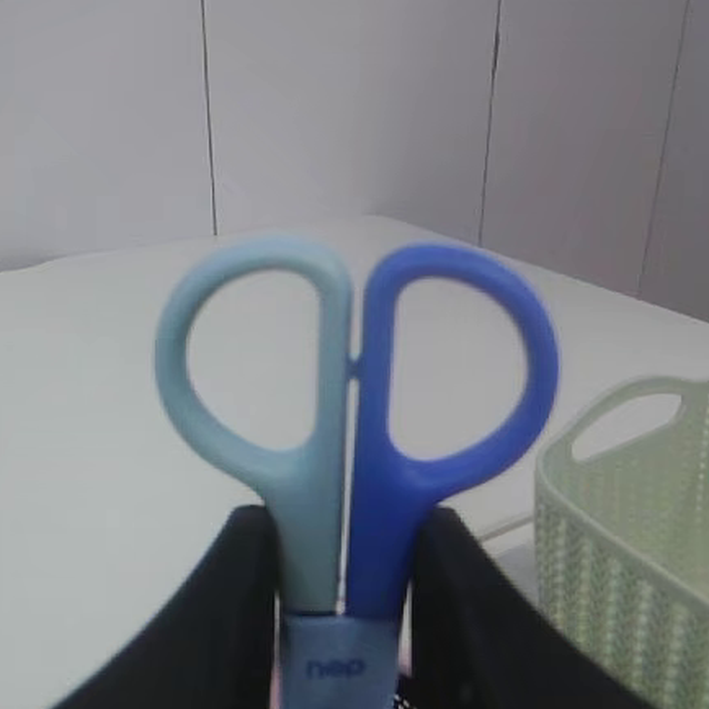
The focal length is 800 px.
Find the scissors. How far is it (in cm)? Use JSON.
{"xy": [396, 489], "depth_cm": 11.2}
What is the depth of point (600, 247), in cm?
120.8
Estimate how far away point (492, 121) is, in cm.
103.1
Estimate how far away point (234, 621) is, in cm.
8.6
